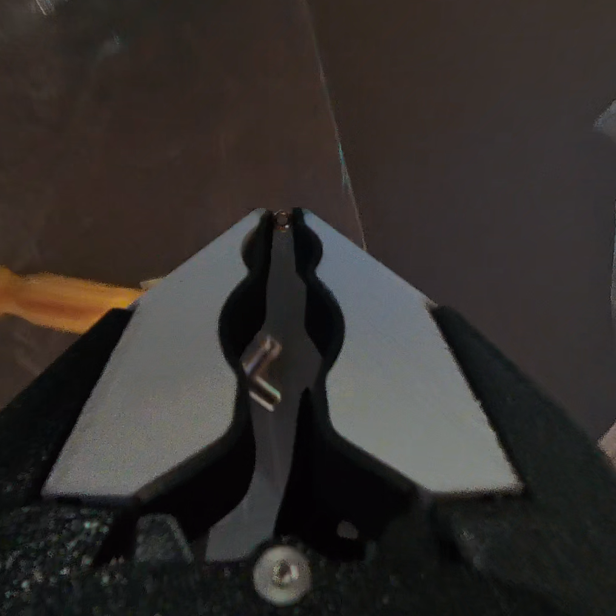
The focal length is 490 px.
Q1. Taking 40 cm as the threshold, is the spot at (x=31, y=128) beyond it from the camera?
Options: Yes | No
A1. No

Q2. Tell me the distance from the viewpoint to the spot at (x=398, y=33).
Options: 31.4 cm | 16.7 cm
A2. 16.7 cm

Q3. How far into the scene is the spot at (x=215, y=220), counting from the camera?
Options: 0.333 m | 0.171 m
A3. 0.171 m

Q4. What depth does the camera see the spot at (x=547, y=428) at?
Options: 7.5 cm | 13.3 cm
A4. 7.5 cm

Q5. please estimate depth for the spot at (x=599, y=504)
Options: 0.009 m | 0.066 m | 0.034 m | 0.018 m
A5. 0.066 m

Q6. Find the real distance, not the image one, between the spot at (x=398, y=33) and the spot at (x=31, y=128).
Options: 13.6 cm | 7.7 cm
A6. 13.6 cm

